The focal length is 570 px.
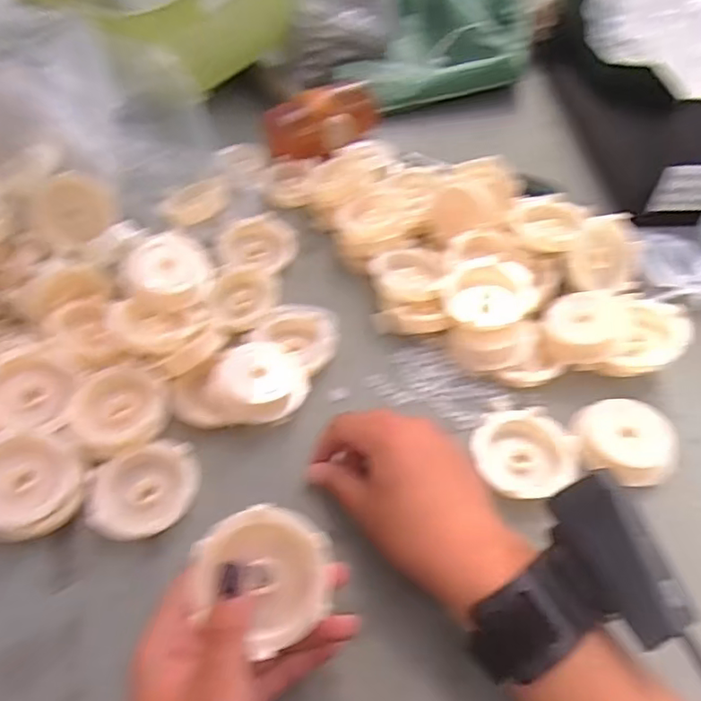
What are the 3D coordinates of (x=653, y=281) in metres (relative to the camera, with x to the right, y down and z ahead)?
(0.236, -0.054, 0.443)

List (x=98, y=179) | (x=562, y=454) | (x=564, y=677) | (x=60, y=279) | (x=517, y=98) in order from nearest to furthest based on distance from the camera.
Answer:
(x=564, y=677) → (x=562, y=454) → (x=60, y=279) → (x=98, y=179) → (x=517, y=98)

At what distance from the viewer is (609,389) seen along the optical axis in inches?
15.80

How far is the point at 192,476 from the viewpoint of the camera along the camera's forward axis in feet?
1.126

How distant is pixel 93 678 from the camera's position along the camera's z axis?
28.6 cm

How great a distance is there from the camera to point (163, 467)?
0.346 meters

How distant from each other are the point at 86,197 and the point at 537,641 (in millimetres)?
423

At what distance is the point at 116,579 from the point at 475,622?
0.644 feet

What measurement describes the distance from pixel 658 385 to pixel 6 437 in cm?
42.3

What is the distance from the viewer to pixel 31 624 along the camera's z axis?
0.305m

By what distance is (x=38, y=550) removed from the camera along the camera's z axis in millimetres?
328

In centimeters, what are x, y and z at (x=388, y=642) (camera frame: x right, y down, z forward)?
(2.0, 15.1, 29.4)

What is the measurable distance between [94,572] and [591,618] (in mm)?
258

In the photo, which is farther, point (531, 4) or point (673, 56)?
point (531, 4)

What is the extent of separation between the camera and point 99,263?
0.417 metres

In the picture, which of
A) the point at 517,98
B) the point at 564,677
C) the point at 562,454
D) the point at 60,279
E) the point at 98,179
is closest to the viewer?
the point at 564,677

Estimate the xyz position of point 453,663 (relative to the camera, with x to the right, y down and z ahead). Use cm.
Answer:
(5.2, 15.8, 28.6)

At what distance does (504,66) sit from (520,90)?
3.8 cm

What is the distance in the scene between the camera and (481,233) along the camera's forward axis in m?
0.436

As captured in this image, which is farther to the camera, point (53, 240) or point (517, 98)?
point (517, 98)

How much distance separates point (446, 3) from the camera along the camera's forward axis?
0.649 m

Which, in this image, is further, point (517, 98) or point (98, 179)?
point (517, 98)

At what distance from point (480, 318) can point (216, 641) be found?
0.258m
